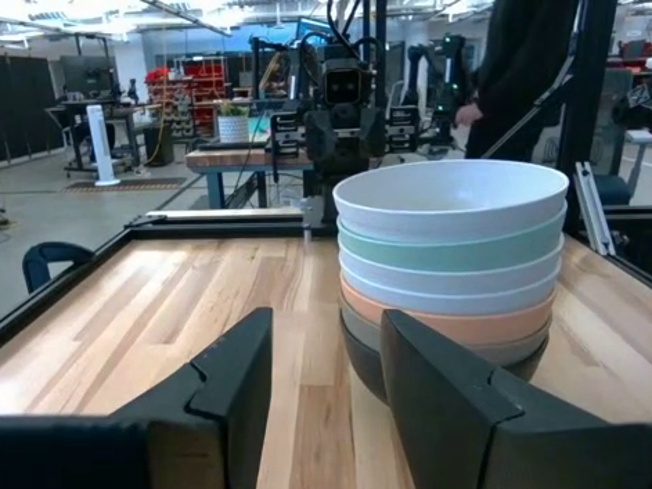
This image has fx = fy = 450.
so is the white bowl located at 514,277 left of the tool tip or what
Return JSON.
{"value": false}
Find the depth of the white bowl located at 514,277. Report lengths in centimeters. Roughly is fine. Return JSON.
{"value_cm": 25}
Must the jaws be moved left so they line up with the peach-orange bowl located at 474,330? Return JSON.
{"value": false}
